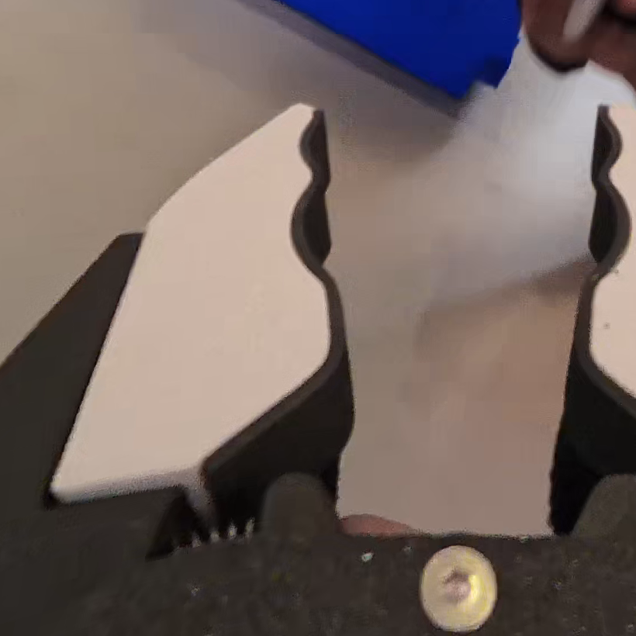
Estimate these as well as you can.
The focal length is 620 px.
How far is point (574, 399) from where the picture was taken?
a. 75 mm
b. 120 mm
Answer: a
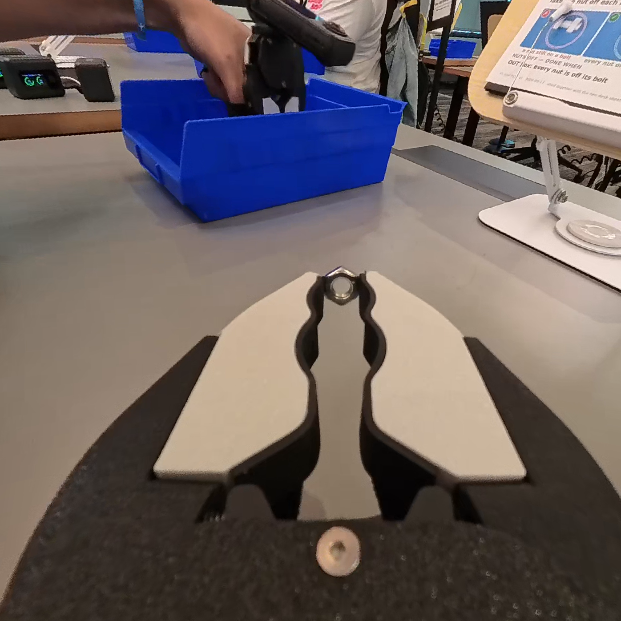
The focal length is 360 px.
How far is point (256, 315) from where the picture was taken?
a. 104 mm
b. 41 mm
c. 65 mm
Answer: a
